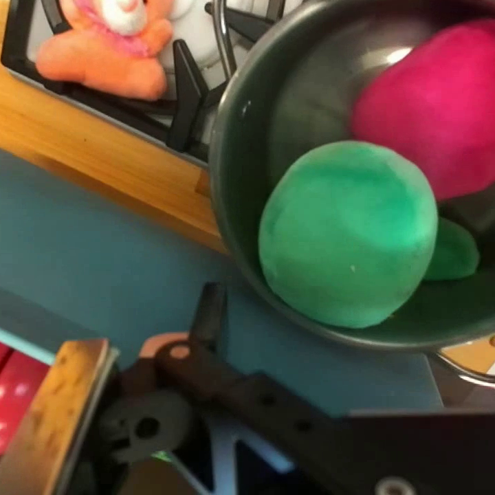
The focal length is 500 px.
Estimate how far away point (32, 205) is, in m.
0.21
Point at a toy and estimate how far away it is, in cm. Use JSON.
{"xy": [350, 212], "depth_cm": 15.8}
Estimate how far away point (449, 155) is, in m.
0.18
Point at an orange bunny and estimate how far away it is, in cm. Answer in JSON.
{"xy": [99, 56], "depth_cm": 22.2}
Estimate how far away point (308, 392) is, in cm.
16.5
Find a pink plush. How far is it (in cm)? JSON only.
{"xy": [438, 107], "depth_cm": 17.1}
